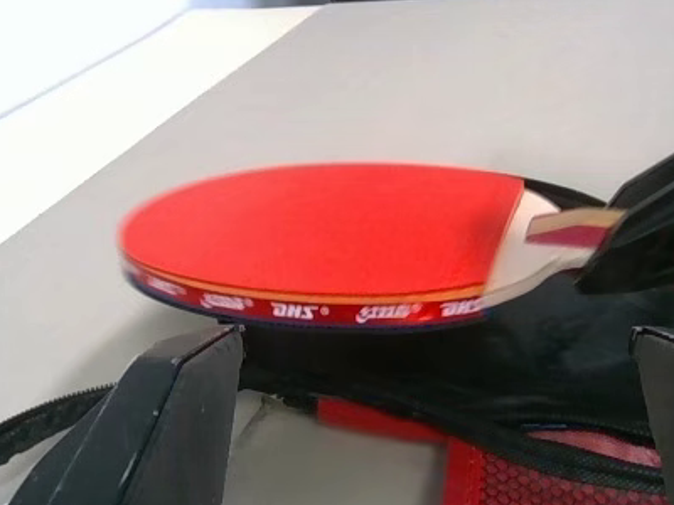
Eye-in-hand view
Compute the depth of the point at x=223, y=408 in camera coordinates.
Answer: It's 3.7 inches away.
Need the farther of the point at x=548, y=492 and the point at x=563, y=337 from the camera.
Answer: The point at x=563, y=337 is further.
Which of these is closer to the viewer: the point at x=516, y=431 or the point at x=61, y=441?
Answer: The point at x=61, y=441 is nearer.
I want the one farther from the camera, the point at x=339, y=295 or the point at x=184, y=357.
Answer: The point at x=339, y=295 is deeper.
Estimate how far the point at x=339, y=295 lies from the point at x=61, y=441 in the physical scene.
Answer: 5.5 inches
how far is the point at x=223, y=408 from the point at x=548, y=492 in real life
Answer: It comes to 5.6 inches.
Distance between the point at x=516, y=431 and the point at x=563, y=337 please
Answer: I'd say 2.1 inches.
